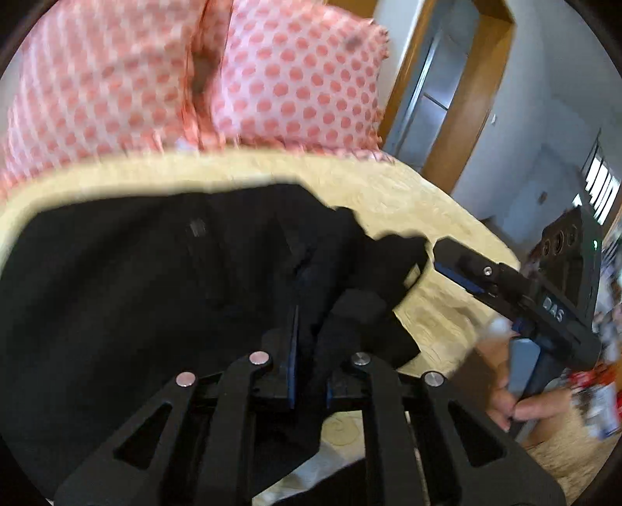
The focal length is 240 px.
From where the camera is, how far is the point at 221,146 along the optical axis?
0.370 meters

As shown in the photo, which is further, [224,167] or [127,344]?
[224,167]

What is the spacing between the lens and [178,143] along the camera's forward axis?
0.343m

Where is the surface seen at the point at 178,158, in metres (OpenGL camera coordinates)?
(-0.210, 0.154, -0.316)

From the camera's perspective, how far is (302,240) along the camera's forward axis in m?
0.204

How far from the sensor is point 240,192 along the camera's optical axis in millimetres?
248

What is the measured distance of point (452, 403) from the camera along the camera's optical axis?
50 mm

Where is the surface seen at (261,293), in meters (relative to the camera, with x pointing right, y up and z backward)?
(-0.035, -0.027, -0.165)

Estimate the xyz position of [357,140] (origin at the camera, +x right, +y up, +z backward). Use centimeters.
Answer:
(11.4, 27.8, -52.8)

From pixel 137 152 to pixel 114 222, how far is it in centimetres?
24.1

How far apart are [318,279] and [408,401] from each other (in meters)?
0.115

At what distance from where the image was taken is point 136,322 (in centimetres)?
11.8

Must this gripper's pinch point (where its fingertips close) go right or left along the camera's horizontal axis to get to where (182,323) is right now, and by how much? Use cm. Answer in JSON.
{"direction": "left", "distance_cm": 8.1}

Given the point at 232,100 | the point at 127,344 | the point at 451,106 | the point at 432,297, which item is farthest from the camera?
the point at 451,106

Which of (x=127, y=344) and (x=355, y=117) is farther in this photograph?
(x=355, y=117)

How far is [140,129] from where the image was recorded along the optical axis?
299 millimetres

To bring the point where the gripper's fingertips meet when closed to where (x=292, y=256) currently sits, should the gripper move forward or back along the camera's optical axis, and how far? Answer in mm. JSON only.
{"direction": "forward", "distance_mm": 59}

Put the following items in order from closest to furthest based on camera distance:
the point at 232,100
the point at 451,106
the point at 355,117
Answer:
the point at 232,100, the point at 355,117, the point at 451,106

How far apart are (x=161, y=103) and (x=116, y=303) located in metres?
0.379

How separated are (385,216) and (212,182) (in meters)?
0.238

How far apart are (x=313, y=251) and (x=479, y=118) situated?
75.29 inches

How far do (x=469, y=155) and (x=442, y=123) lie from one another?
0.319 metres

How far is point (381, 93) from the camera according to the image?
0.678 metres

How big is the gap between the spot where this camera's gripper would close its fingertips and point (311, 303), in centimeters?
2.2

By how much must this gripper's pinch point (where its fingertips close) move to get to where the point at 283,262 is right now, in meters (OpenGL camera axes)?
(-0.020, 0.029, -0.055)

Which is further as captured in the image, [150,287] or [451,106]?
[451,106]

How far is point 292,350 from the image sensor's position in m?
0.078
